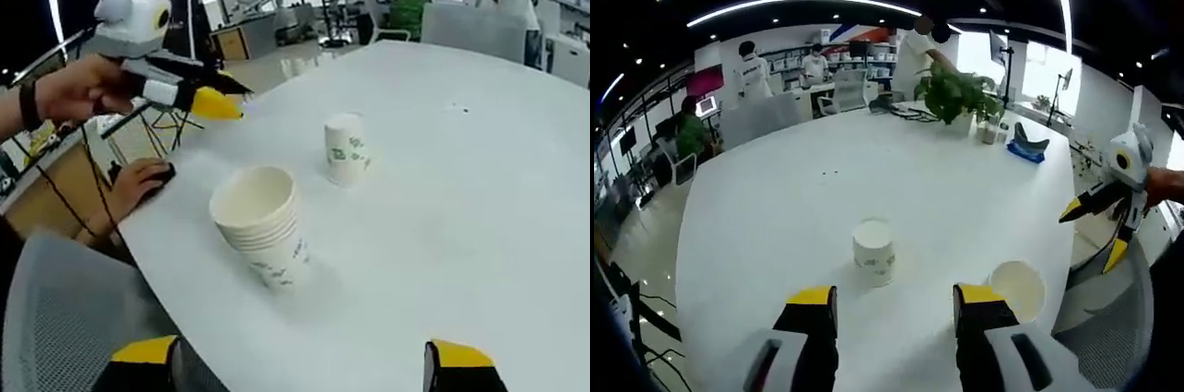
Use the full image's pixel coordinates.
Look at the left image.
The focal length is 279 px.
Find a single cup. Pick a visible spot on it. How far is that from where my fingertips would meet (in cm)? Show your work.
Where the fingertips would meet: pixel (324, 320), depth ≈ 12.8 cm
Single cup: pixel (344, 148), depth ≈ 34.4 cm
Forward = object depth - fingertip depth = 34.4 - 12.8 = 21.6 cm
Right of the fingertips ≈ 4.3 cm
Down from the fingertips ≈ -13.0 cm
Distance = √(forward² + right² + down²) = √(21.6² + 4.3² + (-13.0)²) = 25.6 cm
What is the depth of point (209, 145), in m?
0.562
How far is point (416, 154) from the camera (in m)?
0.398
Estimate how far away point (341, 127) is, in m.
0.332
